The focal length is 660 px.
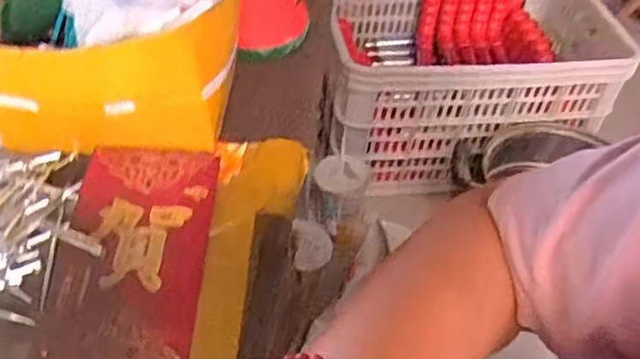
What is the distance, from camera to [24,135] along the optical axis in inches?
17.75

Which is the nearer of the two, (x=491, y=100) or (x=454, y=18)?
(x=491, y=100)

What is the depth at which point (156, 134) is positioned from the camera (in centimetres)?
44.6

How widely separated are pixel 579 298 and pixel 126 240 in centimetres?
25.9

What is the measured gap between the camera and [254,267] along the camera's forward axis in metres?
0.393

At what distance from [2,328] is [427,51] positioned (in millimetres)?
1195

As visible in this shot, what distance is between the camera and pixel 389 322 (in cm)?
32.5

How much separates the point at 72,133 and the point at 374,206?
0.900 m

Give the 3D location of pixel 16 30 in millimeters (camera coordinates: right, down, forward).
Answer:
(-179, -88, 390)

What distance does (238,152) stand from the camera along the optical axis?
0.464m

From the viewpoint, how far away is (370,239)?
101.1cm

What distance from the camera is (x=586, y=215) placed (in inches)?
12.37

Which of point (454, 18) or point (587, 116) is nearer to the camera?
point (587, 116)

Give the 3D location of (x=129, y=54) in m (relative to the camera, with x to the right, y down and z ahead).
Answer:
(-0.113, -0.073, 0.390)

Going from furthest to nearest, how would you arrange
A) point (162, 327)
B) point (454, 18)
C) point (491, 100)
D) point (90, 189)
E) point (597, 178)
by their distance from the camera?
point (454, 18)
point (491, 100)
point (90, 189)
point (162, 327)
point (597, 178)

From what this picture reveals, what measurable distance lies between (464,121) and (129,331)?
920 mm

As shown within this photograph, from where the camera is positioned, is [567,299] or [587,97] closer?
[567,299]

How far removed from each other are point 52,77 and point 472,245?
0.269 m

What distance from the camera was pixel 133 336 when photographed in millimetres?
357

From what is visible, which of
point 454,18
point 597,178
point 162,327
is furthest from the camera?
point 454,18

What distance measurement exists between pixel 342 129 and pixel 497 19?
18.51 inches

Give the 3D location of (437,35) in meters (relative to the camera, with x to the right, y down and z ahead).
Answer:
(0.246, -0.301, 1.410)

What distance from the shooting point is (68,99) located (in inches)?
16.41
